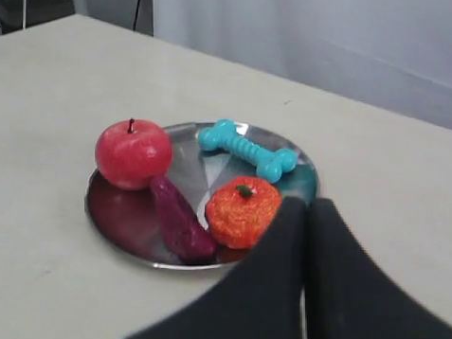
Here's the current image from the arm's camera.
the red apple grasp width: 8.0 centimeters
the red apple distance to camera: 50.8 centimeters
